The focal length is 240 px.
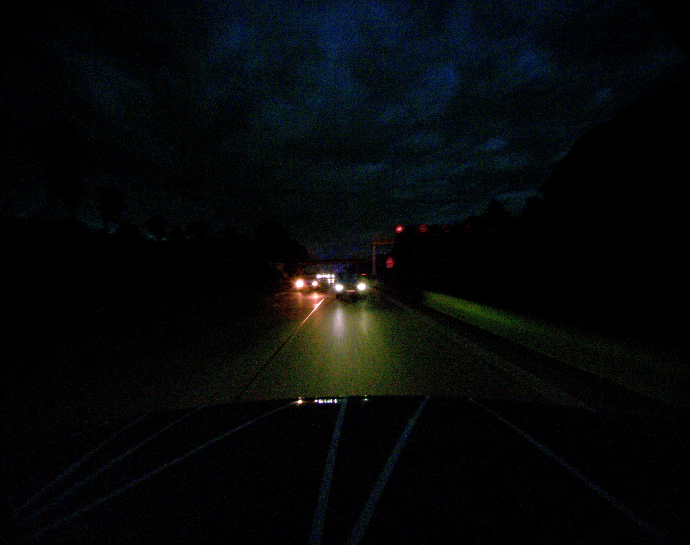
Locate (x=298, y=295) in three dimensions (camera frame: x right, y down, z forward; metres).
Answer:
(-3.70, 1.58, 18.64)

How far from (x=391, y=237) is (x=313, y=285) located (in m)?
22.4

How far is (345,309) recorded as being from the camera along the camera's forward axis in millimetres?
10904

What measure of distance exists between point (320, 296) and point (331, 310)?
23.7 ft

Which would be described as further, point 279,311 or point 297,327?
point 279,311

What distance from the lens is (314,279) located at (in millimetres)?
24931

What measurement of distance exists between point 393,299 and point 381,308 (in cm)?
315

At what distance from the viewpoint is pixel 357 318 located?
8.59m

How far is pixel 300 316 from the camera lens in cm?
957

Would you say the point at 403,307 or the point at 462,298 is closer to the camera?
the point at 462,298

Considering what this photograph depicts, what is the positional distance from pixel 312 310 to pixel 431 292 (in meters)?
5.34

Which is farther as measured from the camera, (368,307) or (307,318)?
(368,307)

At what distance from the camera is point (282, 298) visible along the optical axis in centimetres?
1705

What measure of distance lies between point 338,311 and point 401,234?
3116cm

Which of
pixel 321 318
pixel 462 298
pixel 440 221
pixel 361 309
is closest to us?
pixel 462 298

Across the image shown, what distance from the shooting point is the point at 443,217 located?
3882 cm

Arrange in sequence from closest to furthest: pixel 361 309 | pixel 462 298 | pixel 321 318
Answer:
1. pixel 462 298
2. pixel 321 318
3. pixel 361 309

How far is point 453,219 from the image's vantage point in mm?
39118

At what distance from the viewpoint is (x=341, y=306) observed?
12.0m

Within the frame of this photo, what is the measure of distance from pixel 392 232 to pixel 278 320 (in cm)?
3378

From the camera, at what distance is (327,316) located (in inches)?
366

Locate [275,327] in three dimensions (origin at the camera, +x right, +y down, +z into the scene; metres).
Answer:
(-2.26, 1.67, 7.74)

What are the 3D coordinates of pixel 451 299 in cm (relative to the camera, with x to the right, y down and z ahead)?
(358, 81, 823)
